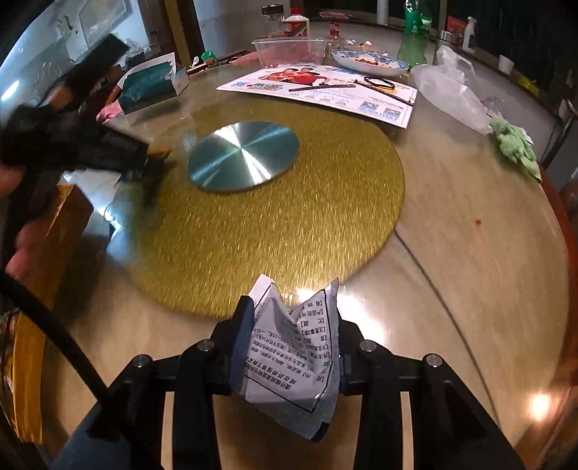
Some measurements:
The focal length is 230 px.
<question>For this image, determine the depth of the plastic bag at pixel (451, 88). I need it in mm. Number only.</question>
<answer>228</answer>
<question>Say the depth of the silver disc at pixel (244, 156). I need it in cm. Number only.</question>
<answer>20.7</answer>
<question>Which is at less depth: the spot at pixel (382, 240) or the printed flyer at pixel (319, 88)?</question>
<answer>spot at pixel (382, 240)</answer>
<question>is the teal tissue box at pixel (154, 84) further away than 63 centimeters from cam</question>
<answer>Nope.</answer>
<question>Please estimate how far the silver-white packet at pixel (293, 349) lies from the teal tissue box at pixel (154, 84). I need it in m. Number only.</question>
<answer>0.481</answer>
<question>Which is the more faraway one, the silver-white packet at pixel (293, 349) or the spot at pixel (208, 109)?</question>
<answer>spot at pixel (208, 109)</answer>
